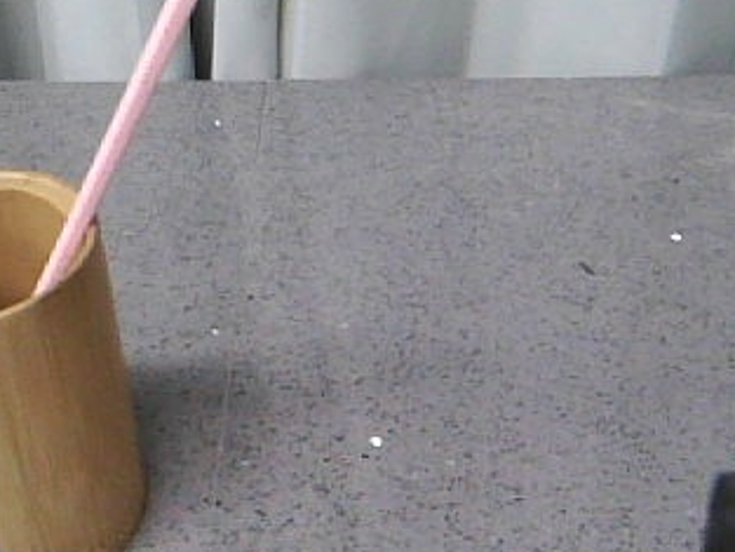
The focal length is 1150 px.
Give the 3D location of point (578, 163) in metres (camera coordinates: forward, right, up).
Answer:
(0.637, 0.116, 0.062)

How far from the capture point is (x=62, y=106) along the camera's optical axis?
680 mm

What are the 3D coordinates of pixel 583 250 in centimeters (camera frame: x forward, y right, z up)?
(57.4, 10.7, 1.3)

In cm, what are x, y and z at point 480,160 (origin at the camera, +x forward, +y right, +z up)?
(63.7, 6.2, 6.3)

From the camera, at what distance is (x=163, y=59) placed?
33.8cm

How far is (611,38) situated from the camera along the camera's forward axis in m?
0.709

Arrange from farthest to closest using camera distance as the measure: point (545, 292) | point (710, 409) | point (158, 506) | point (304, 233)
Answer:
1. point (304, 233)
2. point (545, 292)
3. point (710, 409)
4. point (158, 506)

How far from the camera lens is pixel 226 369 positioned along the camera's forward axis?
0.504 m

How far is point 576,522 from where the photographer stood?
440 mm

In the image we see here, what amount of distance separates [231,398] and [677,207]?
0.856ft

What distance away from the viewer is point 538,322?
1.741ft

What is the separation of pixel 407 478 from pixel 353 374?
0.063 meters

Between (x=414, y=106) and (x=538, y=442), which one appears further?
(x=414, y=106)

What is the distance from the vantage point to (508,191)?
0.614 meters

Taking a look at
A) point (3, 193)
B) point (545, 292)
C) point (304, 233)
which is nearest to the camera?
point (3, 193)

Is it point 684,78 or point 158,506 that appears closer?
point 158,506

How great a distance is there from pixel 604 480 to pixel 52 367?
0.222 meters

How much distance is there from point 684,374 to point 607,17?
280 mm

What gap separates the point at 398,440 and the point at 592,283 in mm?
141

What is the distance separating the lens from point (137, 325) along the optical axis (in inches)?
20.76

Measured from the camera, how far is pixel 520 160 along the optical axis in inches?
25.07

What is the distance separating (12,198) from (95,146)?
0.264m

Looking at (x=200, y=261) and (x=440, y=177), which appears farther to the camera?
(x=440, y=177)
